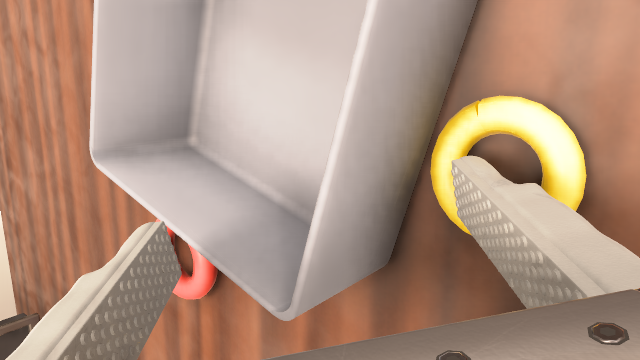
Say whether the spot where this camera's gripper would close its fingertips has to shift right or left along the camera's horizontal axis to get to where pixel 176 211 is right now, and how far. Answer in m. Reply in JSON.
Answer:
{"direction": "left", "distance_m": 0.066}

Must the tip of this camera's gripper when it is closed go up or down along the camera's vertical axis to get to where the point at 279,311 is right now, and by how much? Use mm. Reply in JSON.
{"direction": "down", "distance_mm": 36}

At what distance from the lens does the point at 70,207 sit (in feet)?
1.528

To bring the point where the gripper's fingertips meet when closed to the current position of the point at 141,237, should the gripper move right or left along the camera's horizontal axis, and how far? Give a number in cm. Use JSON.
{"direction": "left", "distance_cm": 6.0}

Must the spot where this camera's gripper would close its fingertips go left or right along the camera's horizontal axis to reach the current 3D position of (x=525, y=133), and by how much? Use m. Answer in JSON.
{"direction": "right", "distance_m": 0.075}

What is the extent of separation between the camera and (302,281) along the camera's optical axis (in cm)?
17.3

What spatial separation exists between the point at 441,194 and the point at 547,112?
0.050 m

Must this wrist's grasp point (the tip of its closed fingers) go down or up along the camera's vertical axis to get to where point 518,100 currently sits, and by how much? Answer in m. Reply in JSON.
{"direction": "up", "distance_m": 0.043}

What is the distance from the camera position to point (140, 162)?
0.271 m

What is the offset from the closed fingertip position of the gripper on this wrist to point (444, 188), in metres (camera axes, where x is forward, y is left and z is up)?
(0.007, -0.053, 0.012)

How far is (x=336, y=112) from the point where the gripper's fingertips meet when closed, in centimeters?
6.7

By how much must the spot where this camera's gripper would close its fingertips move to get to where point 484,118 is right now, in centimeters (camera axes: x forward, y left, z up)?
(-0.9, -6.4, 3.8)

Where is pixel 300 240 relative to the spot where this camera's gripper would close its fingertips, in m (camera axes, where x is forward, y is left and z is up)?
(0.050, 0.006, -0.015)

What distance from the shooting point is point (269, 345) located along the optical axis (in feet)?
1.000

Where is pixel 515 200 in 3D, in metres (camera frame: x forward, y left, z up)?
(0.132, -0.054, -0.006)

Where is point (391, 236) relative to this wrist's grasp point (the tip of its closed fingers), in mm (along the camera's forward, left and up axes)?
(31, -35, -10)

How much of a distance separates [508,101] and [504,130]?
0.034ft

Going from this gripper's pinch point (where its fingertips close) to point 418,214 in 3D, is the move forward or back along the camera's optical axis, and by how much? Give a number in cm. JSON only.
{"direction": "forward", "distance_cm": 3.3}

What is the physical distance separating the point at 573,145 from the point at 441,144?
1.84 inches

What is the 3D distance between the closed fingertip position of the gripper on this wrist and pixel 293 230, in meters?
0.059
